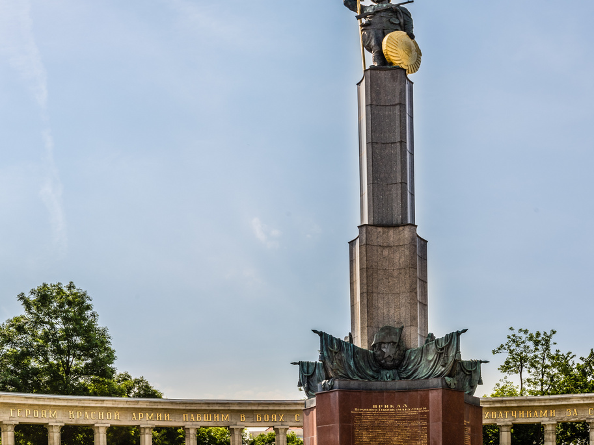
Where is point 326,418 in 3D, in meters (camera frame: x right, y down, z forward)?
(1.01, 6.74, 33.52)

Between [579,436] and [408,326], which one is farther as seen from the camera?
[579,436]

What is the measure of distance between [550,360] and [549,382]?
1.74 m

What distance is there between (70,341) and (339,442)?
3803 cm

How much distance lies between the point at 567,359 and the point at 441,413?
39.6 meters

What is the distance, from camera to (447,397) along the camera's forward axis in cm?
3310

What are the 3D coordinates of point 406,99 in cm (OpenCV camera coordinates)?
(443, -493, 3938)

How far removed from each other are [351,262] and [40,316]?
1385 inches

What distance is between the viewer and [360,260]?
37.4 meters

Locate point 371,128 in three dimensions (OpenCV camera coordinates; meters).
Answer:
(2.96, -3.71, 39.05)

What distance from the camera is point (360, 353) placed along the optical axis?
3454 centimetres

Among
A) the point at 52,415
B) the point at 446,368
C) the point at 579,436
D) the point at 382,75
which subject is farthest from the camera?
the point at 579,436

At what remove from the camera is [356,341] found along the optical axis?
1449 inches

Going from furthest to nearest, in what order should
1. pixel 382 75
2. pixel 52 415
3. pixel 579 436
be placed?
pixel 579 436 > pixel 52 415 > pixel 382 75

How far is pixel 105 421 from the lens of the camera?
53293 mm

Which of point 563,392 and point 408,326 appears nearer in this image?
point 408,326

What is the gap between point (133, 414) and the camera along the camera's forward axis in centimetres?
5380

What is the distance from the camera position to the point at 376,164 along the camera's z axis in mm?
38654

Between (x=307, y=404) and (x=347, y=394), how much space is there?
9.50ft

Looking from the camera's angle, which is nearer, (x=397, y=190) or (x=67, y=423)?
(x=397, y=190)

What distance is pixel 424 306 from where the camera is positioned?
3731cm

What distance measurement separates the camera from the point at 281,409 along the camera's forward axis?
2164 inches

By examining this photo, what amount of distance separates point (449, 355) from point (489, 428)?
3326 cm
